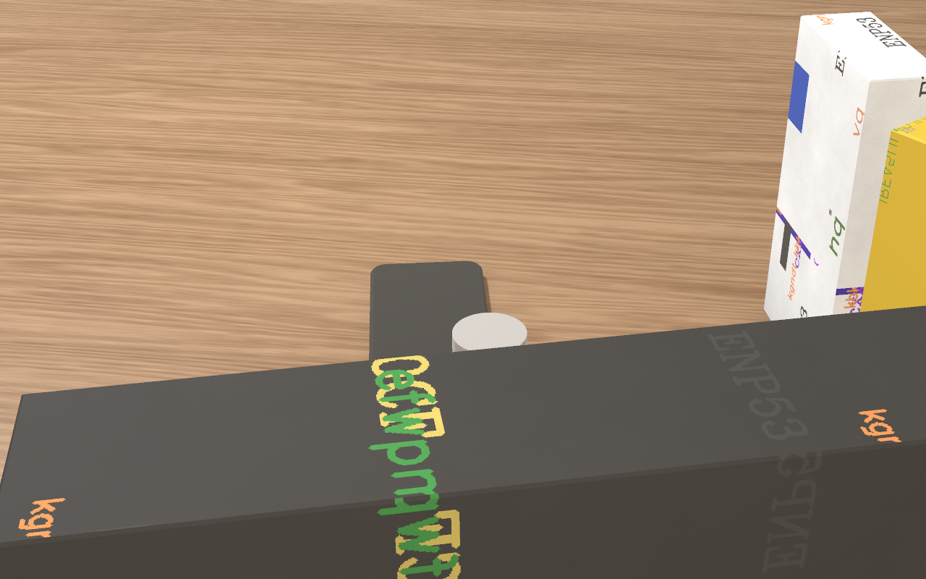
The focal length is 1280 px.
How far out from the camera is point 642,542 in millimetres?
310

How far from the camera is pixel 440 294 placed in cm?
75.6

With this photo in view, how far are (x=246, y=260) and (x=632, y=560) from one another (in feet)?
1.762

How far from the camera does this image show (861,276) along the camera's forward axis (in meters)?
0.638

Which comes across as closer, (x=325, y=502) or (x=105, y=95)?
(x=325, y=502)

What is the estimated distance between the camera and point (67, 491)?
296 mm

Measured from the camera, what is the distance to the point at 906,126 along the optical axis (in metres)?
0.466

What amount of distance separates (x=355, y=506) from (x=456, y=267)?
49.7 centimetres

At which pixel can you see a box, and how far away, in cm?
(837, 159), 62.6 cm

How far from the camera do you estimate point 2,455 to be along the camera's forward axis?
646 millimetres

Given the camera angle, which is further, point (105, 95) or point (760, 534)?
point (105, 95)

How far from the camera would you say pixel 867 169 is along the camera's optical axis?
60.7 cm

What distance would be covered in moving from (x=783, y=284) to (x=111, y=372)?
37.7 cm

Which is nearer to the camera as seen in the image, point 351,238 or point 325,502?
point 325,502

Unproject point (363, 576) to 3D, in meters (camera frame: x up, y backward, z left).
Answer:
(-0.068, -0.302, 0.023)

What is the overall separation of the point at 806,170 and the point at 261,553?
0.453m

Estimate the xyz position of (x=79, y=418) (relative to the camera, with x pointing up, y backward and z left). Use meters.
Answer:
(-0.032, -0.320, 0.096)

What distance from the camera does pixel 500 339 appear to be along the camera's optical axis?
1.660ft
